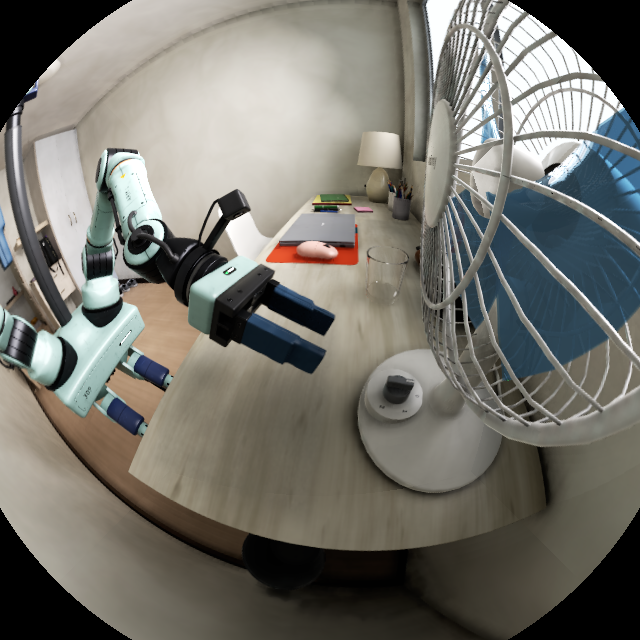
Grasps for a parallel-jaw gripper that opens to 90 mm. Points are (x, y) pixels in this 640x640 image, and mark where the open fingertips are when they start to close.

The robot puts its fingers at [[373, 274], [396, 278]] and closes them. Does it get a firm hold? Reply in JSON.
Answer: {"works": false, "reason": "too_narrow"}

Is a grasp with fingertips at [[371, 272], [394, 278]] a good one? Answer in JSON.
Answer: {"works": false, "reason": "too_narrow"}

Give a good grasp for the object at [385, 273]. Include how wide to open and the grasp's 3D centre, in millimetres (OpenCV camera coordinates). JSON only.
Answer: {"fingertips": [[360, 272], [409, 280]], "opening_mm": 89, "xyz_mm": [117, -78, 385]}

